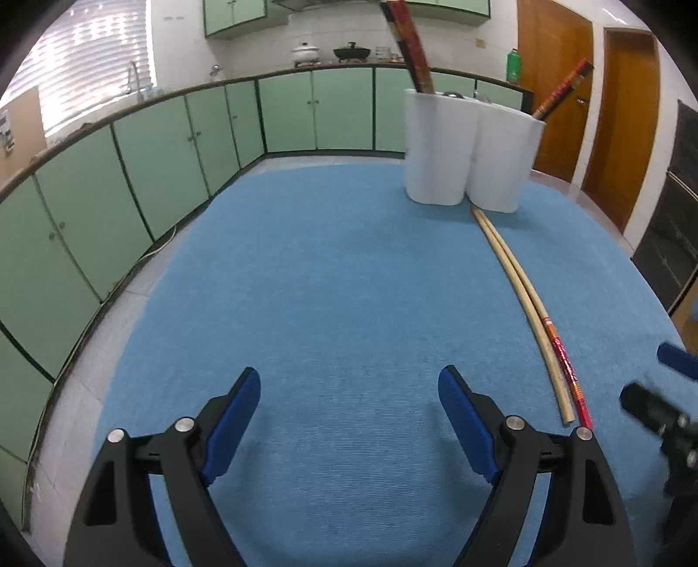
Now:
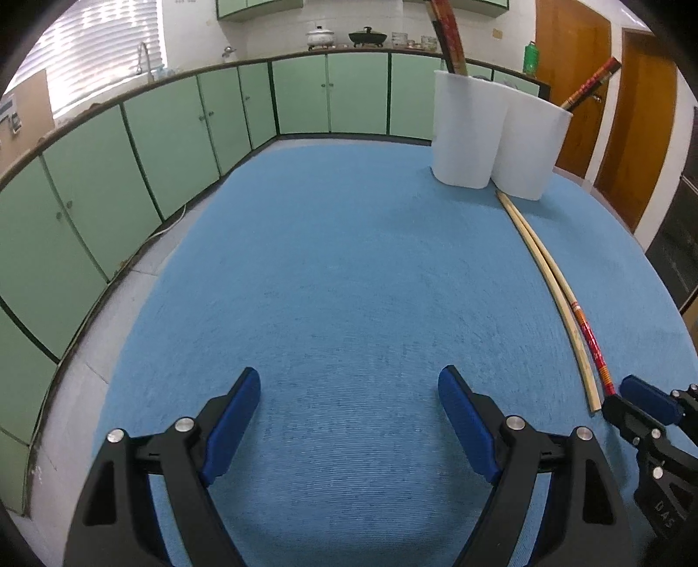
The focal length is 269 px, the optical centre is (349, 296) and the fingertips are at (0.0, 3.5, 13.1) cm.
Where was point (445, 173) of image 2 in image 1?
[418, 192]
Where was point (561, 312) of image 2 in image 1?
[532, 326]
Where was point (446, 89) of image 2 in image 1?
[415, 109]
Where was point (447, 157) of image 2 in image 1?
[419, 176]
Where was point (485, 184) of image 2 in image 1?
[459, 200]
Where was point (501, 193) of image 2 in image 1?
[476, 208]
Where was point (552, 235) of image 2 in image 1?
[528, 247]
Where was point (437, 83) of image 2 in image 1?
[406, 102]
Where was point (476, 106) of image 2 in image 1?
[445, 123]
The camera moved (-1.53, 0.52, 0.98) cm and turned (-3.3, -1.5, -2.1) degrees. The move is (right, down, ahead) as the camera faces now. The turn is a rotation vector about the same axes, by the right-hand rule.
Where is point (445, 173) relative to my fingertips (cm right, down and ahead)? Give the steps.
In image 1: (418, 192)
Lens distortion: too large to triangulate
Depth by eye ≈ 24.8 cm
Right of the camera ≈ 10.1 cm
Down from the camera ≈ -12.9 cm
Offset = (right, down, depth) - fingertips = (10.1, -12.9, 24.8) - (0.0, 3.5, 13.1) = (10.1, -16.4, 11.7) cm
Would closing now pinch that exact spot? no
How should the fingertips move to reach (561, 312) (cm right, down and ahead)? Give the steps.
In image 1: (532, 326)
Lens distortion: too large to triangulate
Depth by eye ≈ 14.4 cm
Right of the camera ≈ 14.9 cm
Down from the camera ≈ 1.1 cm
Offset = (right, down, depth) - fingertips = (14.9, 1.1, 14.4) - (0.0, 3.5, 13.1) = (14.9, -2.4, 1.3) cm
Would closing now pinch that exact spot? no
